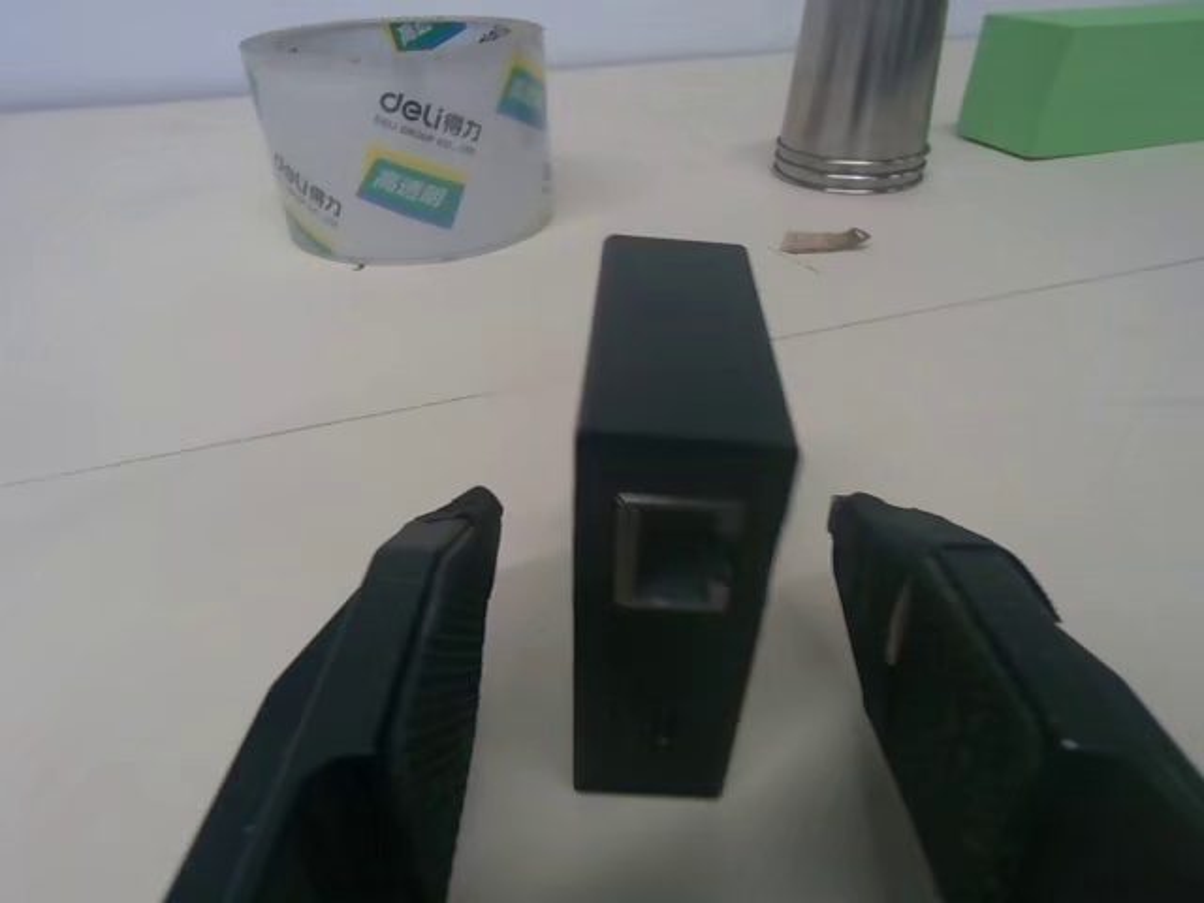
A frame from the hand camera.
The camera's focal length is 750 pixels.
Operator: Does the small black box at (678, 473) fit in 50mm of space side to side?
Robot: yep
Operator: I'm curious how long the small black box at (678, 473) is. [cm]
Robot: 7.5cm
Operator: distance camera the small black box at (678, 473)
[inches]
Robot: 2.7in
